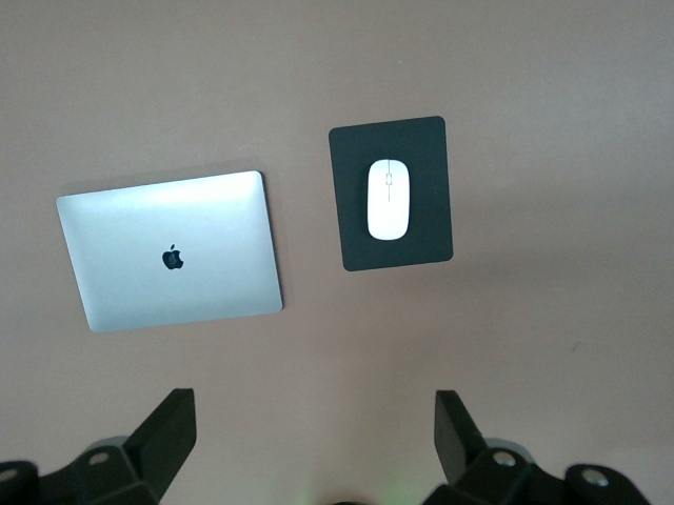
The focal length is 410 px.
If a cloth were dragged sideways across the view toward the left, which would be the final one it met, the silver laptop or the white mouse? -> the silver laptop
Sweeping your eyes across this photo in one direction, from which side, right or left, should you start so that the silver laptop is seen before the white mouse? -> left
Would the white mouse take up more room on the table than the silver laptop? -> no
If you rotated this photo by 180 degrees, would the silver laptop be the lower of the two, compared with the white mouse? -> no
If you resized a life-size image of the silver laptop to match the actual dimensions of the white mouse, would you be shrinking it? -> yes
